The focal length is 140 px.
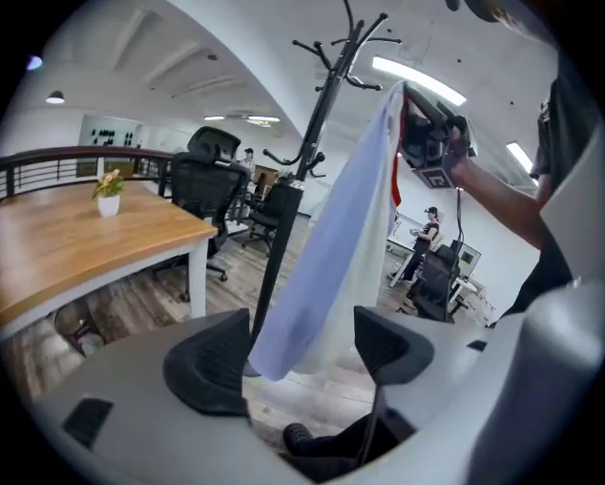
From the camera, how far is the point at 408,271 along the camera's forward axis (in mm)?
2397

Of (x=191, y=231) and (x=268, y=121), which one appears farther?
(x=268, y=121)

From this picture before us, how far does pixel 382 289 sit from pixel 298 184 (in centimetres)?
236.3

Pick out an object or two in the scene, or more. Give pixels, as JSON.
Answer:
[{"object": "garment", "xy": [332, 235]}]

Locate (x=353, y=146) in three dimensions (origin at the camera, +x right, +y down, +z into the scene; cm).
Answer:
(175.7, -330.6, 424.9)

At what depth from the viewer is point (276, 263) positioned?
497mm

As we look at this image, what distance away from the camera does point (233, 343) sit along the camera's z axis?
0.063m

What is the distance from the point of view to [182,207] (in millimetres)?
703

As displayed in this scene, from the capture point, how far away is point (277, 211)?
7.479 feet

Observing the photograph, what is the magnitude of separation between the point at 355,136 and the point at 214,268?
5.183 metres

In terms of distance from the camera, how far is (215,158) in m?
0.647

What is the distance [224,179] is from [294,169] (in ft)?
15.253

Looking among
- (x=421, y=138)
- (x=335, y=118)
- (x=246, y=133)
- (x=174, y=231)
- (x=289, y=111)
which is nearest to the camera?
(x=421, y=138)

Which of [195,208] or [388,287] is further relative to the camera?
[388,287]

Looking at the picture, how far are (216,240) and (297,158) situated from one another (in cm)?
87.6

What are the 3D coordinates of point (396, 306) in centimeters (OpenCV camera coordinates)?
(135.9, 93.9, 176.9)

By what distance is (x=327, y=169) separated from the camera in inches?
188.08

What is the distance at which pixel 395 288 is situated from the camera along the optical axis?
233.5cm
